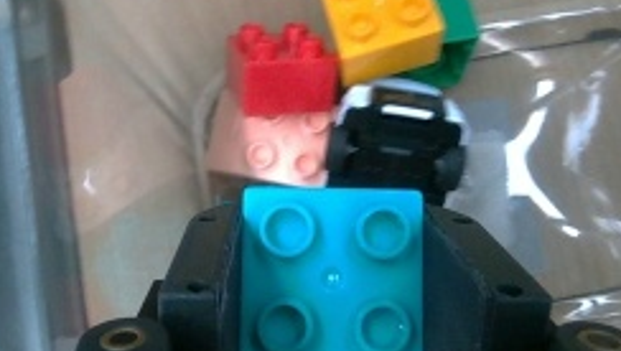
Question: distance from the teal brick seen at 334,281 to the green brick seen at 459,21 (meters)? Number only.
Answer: 0.126

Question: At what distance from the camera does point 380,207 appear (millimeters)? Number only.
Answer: 103

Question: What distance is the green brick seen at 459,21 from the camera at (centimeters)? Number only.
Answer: 19.7

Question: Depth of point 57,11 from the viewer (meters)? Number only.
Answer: 0.120

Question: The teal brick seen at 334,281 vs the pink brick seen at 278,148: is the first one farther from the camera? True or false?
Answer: False.

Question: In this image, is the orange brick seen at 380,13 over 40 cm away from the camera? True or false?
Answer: False.

